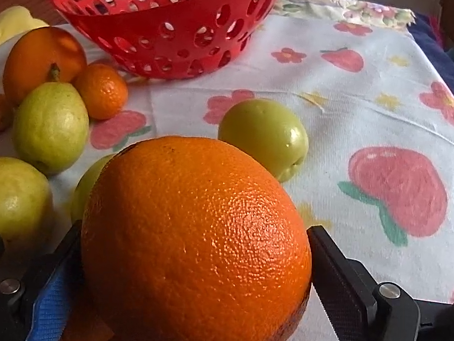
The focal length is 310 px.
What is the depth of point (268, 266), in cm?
7.3
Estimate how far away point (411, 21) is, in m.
0.991
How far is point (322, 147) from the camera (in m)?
0.205
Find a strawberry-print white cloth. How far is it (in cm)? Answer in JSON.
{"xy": [398, 178], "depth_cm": 17.5}
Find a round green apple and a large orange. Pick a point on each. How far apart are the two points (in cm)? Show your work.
Round green apple: at (261, 128), depth ≈ 16.3 cm
Large orange: at (197, 250), depth ≈ 6.9 cm
Gap in the image plane ≈ 4.7 cm
Depth gap = 16.3 - 6.9 = 9.4 cm
Distance = √(gap in the image plane² + depth gap²) = √(4.7² + 9.4²) = 10.5 cm
